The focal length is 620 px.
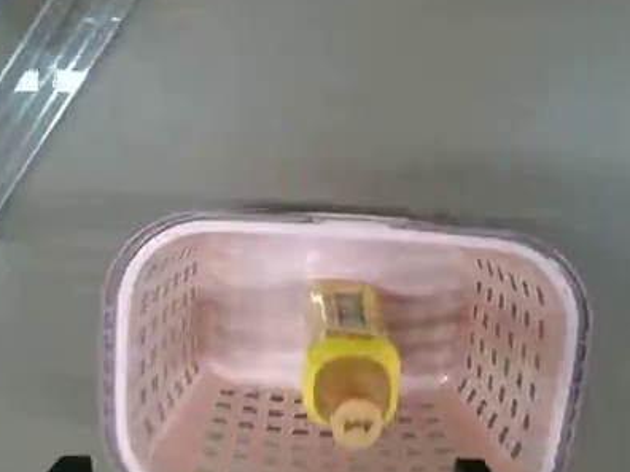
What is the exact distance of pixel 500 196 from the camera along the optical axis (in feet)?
1.767

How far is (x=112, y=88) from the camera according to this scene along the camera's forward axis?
0.521 meters

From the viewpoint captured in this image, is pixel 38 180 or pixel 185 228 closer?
pixel 185 228

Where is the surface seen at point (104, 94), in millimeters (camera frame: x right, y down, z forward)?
(-177, -119, 522)

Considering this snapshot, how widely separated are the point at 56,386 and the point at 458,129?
1.414ft

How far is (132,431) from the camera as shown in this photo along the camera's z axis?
0.393 meters

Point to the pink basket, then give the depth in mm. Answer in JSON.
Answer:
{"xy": [522, 340], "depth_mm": 437}

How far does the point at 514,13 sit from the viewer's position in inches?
20.24

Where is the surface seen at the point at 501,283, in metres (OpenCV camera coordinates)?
(0.143, 0.037, 0.471)

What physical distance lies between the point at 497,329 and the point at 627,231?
6.53 inches

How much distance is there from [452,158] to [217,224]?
0.249m

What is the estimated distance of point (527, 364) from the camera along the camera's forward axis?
427mm

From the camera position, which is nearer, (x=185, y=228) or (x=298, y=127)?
(x=185, y=228)

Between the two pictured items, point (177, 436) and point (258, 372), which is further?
point (258, 372)

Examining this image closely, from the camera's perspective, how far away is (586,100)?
52.6 cm

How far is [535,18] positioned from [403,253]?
22.1 centimetres

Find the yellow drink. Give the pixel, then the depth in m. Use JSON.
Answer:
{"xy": [350, 363], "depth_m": 0.371}

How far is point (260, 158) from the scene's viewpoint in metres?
0.532

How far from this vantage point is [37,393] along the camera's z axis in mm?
564
